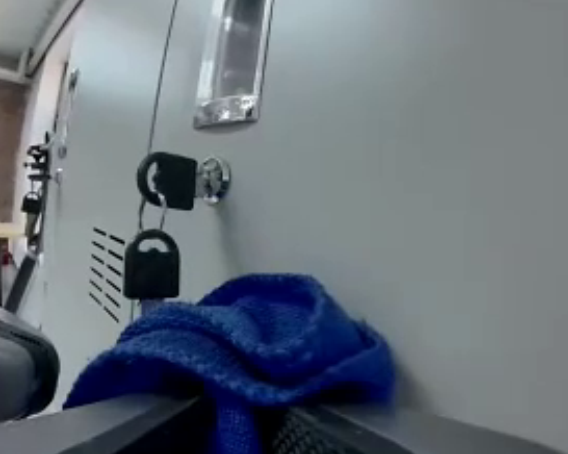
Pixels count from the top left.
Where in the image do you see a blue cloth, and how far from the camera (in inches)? (238, 369), 3.5in
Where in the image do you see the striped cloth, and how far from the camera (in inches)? striped cloth not visible
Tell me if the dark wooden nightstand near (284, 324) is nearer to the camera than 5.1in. can't see any dark wooden nightstand
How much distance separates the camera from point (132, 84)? about 7.8in
